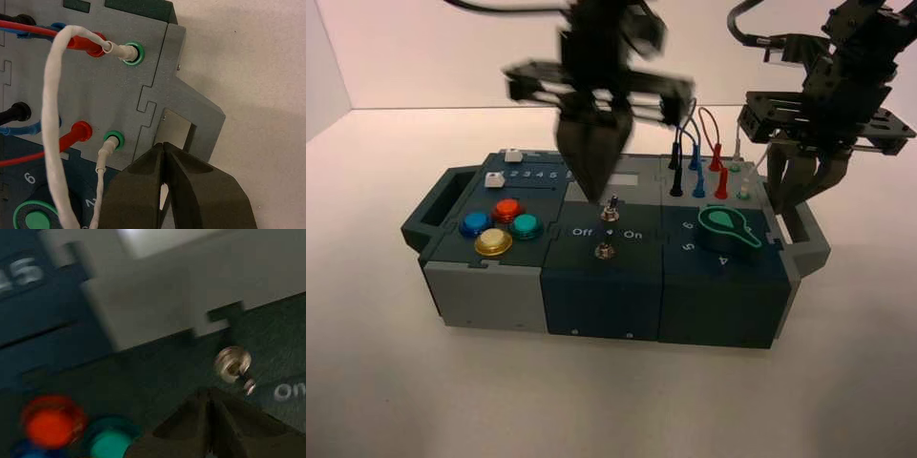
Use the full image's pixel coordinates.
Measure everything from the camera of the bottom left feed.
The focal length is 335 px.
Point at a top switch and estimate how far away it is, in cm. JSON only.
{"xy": [234, 365], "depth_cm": 16.2}
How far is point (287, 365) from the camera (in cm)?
16.4
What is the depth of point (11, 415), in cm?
17.7
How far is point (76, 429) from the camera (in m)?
0.176
